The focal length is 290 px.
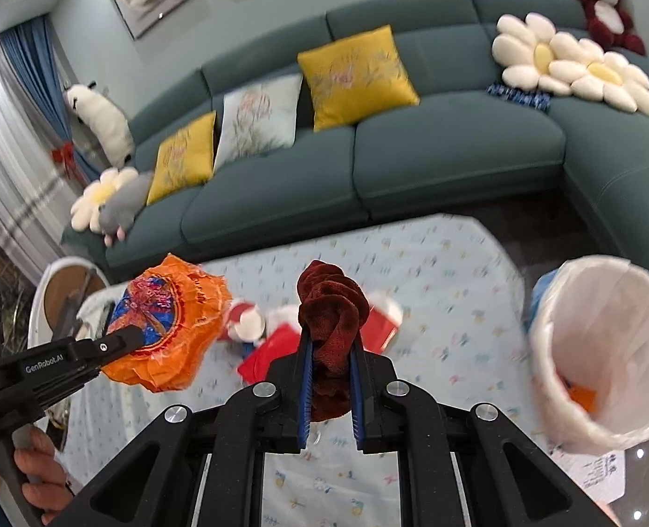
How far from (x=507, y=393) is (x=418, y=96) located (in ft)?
3.776

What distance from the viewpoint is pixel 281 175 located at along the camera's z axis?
3.077 feet

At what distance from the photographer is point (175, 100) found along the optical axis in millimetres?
1327

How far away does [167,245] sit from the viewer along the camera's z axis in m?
1.106

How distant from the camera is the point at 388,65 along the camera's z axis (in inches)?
36.07

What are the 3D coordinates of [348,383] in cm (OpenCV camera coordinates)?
(0.9, 4.5, 10.2)

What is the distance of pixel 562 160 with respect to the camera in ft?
2.007

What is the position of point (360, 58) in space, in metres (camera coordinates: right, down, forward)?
(0.136, -0.809, 0.931)

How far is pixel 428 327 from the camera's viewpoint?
1.137 ft

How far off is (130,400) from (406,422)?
1.932 feet

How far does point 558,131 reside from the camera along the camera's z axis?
60.3cm

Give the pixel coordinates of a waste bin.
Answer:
[609,355]

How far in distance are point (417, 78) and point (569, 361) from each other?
1.153 m

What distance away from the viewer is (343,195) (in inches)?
33.84

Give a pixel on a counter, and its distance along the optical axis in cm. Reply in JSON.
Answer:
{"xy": [423, 247], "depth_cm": 43.9}

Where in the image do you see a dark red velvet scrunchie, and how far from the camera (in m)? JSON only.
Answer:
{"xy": [329, 323], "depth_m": 0.110}

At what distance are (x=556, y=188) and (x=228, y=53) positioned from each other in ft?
5.251

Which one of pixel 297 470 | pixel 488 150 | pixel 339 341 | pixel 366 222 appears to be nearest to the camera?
pixel 339 341

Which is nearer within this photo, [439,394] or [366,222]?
[439,394]

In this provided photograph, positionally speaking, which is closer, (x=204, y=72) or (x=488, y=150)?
(x=488, y=150)
